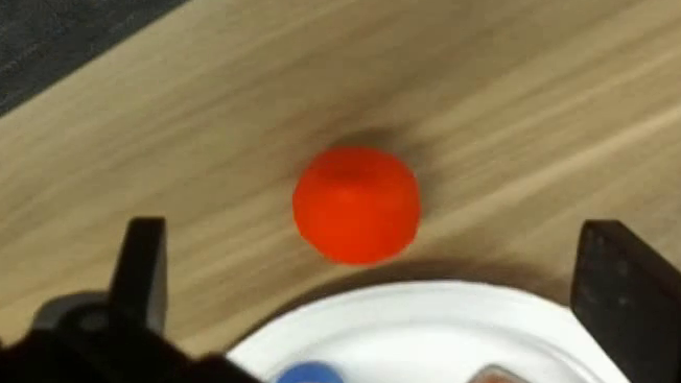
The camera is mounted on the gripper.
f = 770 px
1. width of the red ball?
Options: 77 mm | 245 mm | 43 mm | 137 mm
43 mm
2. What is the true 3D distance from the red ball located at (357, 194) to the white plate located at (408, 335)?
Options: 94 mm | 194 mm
94 mm
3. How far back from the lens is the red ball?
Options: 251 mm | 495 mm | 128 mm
251 mm
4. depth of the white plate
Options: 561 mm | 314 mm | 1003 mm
314 mm
